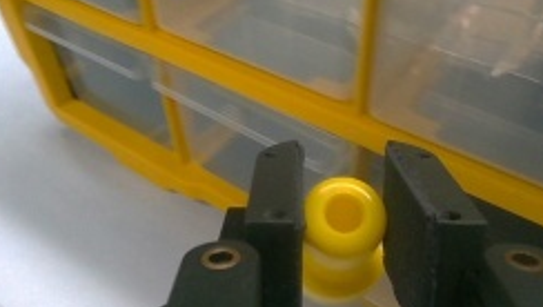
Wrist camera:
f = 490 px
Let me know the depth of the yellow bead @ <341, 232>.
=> 92 mm
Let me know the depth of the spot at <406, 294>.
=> 85 mm
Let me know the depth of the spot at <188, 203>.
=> 327 mm
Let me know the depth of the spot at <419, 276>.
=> 78 mm
